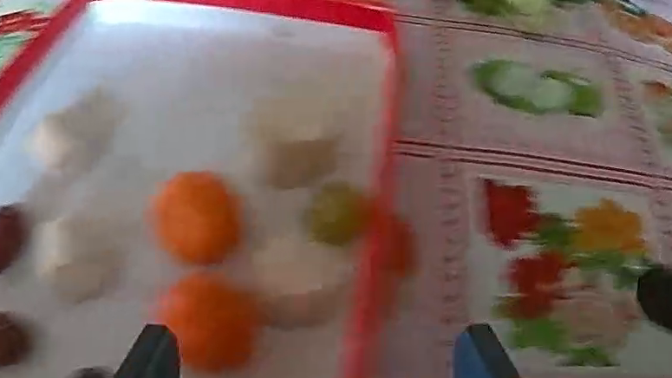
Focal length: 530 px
(1) Does the pale peeled chunk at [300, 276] measure less than 58 millimetres in width? Return a boolean.
Solution: True
(2) Keeping the pale peeled chunk where it is, which way must the red-rimmed white tray at [189, 57] be moved to reach it, right or left?
Solution: Right.
(3) If the robot picked up the red-rimmed white tray at [189, 57] and set it down at the pale peeled chunk, would the object move farther from the camera or closer to the camera?
Solution: Closer.
(4) Moving the pale peeled chunk toward the red-rimmed white tray at [189, 57]: up or down, as seen in the picture?
Solution: Up.
